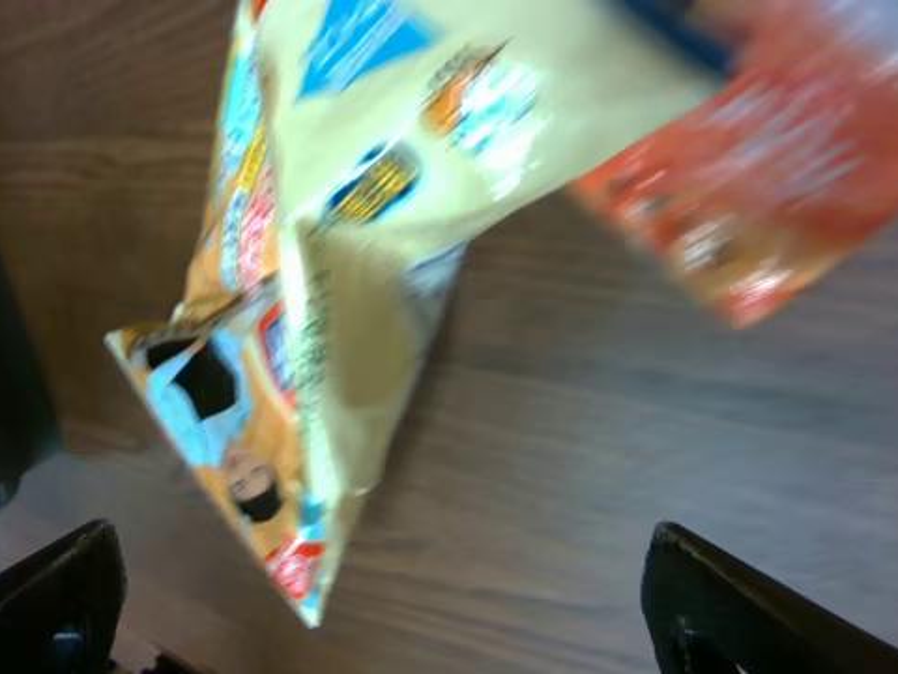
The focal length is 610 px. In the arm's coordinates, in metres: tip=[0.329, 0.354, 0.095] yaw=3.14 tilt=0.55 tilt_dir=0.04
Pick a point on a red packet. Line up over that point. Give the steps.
Red packet: at (762, 186)
Going straight down, the gripper lands at: (568, 326)
Error right in the picture ≈ 0.038 m
Error up in the picture ≈ 0.049 m
Picture right, in the arm's axes = (cos(yaw), sin(yaw)) = (cos(3.14), sin(3.14)) = (-1.000, 0.002)
Picture up, in the arm's axes = (-sin(yaw), cos(yaw)) = (-0.002, -1.000)
Move = error right · picture right + error up · picture up = 0.038 · (-1.000, 0.002) + 0.049 · (-0.002, -1.000) = (-0.038, -0.049) m
Target = tip + move = (0.329, 0.354) + (-0.038, -0.049) = (0.291, 0.305) m
Distance to move = √((-0.038)² + (-0.049)²) = 0.062 m
Lined up before the move (within 0.02 m)? 0.062 ≥ 0.02, so no
